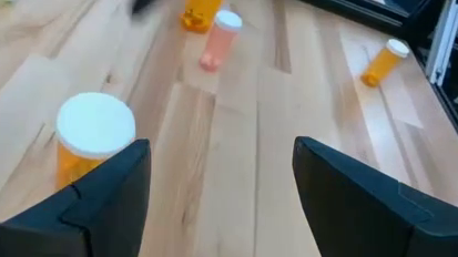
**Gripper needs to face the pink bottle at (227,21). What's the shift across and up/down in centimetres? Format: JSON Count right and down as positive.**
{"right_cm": 2.6, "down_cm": -0.1}

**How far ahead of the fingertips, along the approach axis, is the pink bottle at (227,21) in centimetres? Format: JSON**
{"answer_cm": 25.3}

